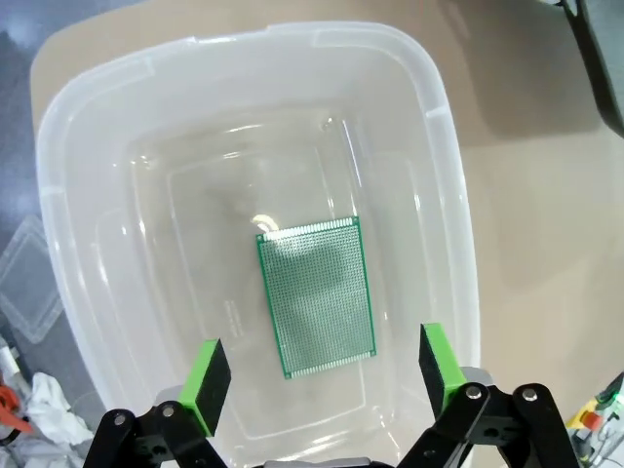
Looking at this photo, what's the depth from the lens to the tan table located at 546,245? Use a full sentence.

The depth at the tan table located at 546,245 is 32.9 centimetres.

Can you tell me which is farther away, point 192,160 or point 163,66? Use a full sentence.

For point 192,160 versus point 163,66, the deeper object is point 192,160.

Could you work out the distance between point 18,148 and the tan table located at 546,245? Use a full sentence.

Between point 18,148 and the tan table located at 546,245, the distance is 134.4 centimetres.

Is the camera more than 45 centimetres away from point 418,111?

Nope

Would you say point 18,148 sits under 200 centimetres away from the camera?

Yep

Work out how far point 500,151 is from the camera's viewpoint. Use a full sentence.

Along the camera's viewing axis, point 500,151 is 30.1 centimetres out.

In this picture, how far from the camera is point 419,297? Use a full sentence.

The camera is separated from point 419,297 by 23.7 centimetres.

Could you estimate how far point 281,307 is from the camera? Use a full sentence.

The camera is separated from point 281,307 by 26.5 centimetres.

